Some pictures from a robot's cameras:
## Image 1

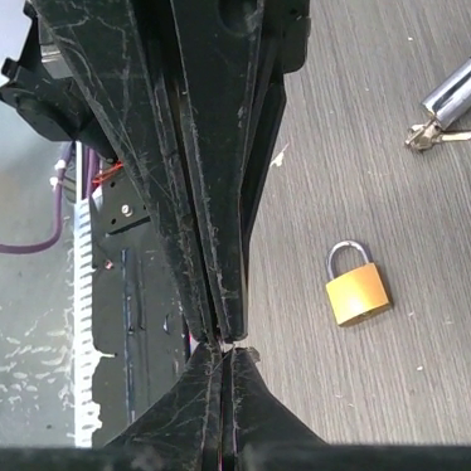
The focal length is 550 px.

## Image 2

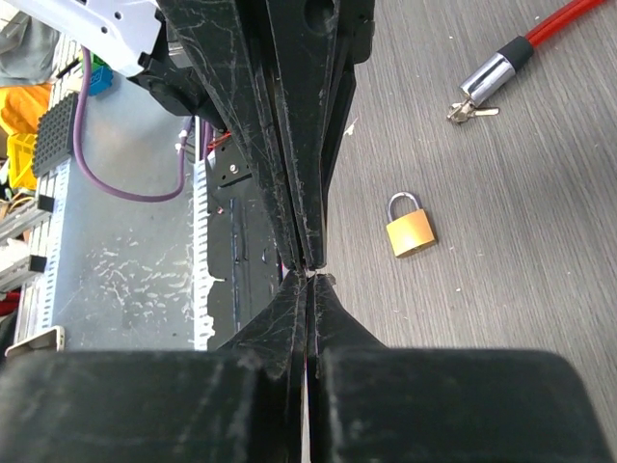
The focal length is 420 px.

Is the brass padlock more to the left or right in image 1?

Right.

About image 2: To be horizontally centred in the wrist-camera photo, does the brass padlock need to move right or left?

Left.

